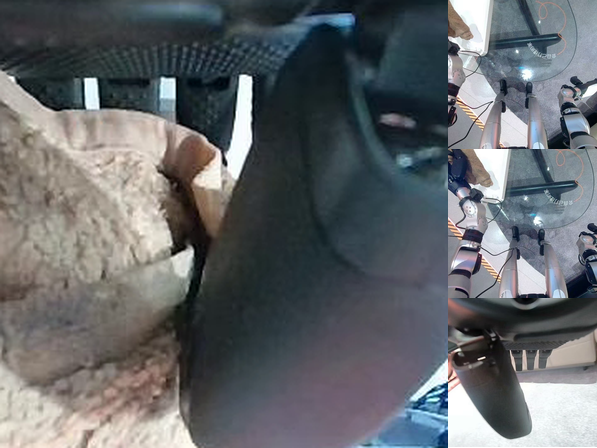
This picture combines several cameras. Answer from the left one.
The distance from the camera to the point at x=10, y=45 comes out to 2.5 in.
The point at x=352, y=354 lies at a distance from the point at x=42, y=269 of about 1.8 in.
As far as I can tell, the point at x=414, y=316 is 2.4 in from the camera.
The depth of the point at x=246, y=163 is 2.6 in.
